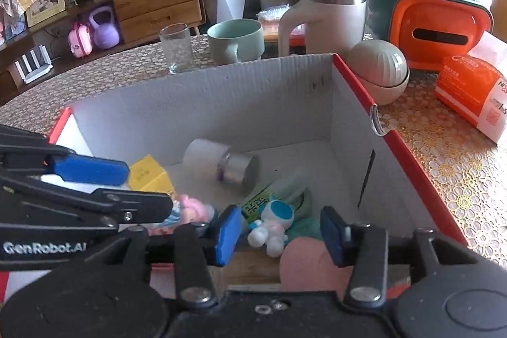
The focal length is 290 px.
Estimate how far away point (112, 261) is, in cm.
7.2
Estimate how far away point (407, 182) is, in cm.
15.5
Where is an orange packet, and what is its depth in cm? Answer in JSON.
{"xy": [476, 94], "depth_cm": 30.5}
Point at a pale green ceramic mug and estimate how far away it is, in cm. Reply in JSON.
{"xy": [236, 40], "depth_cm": 37.5}
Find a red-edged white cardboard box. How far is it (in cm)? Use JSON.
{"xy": [218, 102], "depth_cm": 26.5}
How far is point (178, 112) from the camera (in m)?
0.26
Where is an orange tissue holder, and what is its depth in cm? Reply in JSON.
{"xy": [438, 33], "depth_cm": 35.9}
